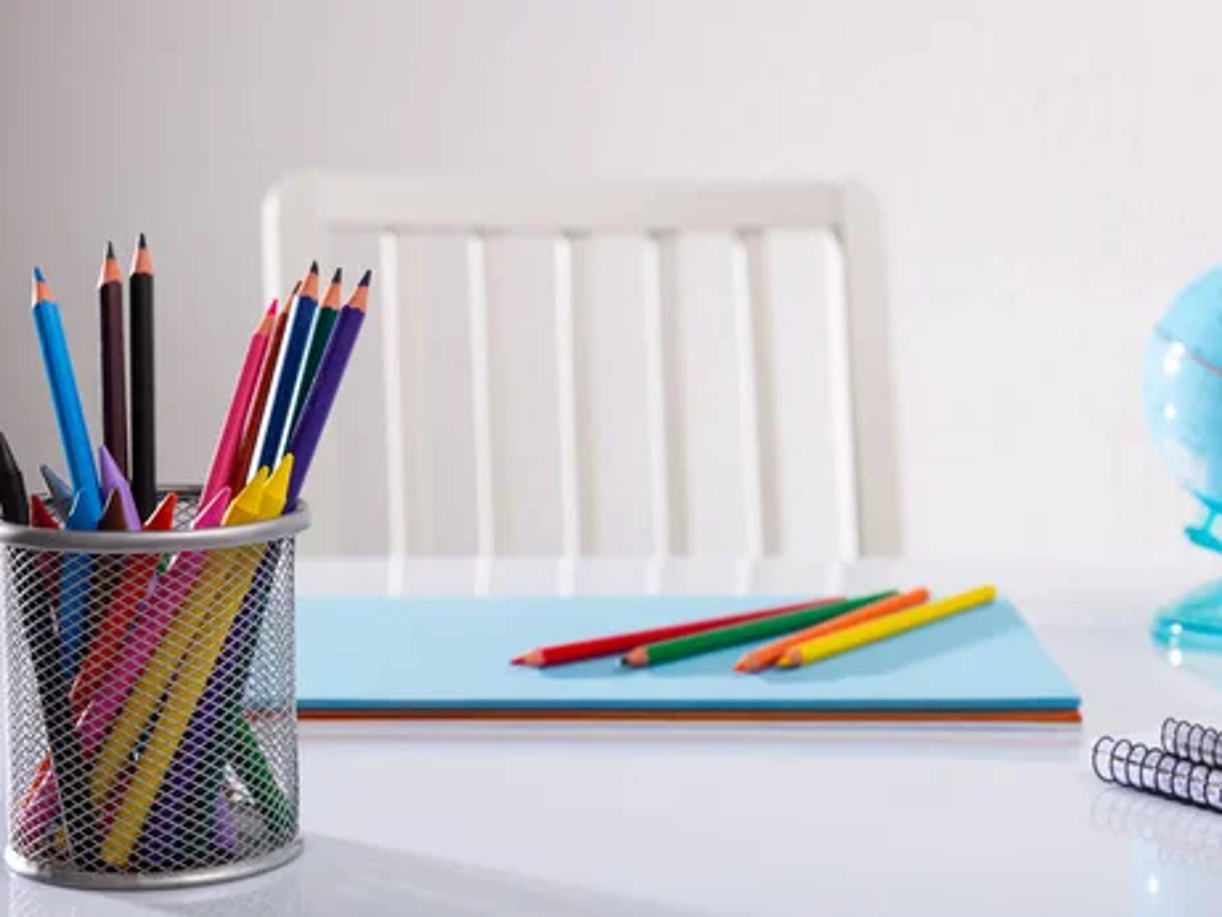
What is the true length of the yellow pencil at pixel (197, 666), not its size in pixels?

around 0.123 m

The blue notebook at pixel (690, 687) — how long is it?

Best guess, 0.280 m.

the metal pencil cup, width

Something like 0.081 m.

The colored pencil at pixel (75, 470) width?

0.006 m, roughly.

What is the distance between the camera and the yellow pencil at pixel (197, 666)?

Its depth is about 0.884 m.

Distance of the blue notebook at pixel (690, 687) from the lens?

That's 1.119 m.

